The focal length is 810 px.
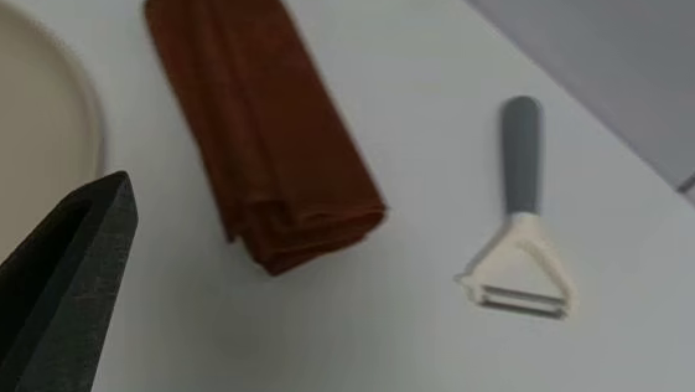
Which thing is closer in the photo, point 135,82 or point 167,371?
point 167,371

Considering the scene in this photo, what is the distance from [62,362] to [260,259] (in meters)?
0.334

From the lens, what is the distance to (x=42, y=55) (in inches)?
17.97

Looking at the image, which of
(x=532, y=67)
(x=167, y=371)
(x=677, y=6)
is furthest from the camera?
(x=532, y=67)

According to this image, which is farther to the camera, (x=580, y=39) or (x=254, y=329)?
(x=580, y=39)

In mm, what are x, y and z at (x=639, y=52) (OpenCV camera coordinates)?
(187, -91, 516)

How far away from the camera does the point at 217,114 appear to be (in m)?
0.453

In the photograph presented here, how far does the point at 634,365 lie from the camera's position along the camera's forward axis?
1.559ft

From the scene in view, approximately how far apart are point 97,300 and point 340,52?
1.454 feet

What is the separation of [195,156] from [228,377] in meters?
0.133

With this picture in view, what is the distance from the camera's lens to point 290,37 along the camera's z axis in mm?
487

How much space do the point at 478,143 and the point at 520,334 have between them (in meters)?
0.133

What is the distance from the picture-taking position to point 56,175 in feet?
1.418

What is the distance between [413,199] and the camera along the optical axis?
0.496 metres

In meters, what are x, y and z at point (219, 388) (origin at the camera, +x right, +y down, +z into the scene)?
(-0.065, 0.098, 0.407)

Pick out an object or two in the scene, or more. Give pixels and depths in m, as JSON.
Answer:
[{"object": "cloth", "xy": [255, 106], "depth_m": 0.449}]

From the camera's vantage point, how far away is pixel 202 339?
418 millimetres

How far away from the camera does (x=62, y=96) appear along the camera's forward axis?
1.484 feet
